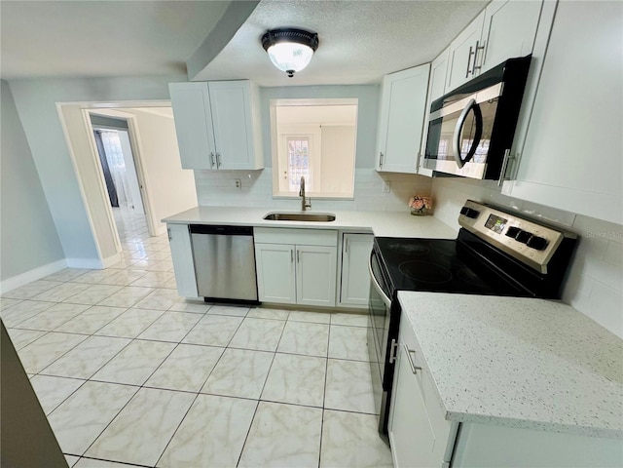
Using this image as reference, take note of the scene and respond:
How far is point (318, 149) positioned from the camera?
5.96m

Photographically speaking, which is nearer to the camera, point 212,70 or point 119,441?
point 119,441

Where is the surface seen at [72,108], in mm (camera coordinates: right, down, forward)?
(-2829, -1481, 2967)

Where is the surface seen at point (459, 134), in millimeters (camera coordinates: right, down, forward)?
(581, -390, 980)

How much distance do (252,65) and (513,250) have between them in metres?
2.04

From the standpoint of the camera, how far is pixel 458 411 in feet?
1.94

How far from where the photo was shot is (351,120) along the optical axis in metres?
5.54

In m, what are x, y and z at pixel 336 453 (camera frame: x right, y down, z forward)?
(0.13, 1.16, 1.32)

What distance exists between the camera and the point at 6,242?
2.87 metres

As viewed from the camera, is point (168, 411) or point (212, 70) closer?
point (168, 411)

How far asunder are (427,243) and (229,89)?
209 cm

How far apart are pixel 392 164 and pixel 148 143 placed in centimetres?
435

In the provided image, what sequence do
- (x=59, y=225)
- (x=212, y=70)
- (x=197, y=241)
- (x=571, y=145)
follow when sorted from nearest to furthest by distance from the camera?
(x=571, y=145), (x=212, y=70), (x=197, y=241), (x=59, y=225)

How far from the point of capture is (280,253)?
232cm

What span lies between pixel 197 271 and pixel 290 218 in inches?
42.5

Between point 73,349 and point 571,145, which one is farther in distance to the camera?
point 73,349

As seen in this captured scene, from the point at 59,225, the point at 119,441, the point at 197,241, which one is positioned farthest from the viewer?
the point at 59,225

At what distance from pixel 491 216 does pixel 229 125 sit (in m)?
2.18

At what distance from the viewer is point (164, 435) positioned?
1.40 m

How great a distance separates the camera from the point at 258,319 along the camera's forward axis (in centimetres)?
240

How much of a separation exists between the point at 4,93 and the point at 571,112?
478 centimetres

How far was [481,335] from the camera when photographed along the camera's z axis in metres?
0.83

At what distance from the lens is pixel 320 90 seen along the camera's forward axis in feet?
7.99
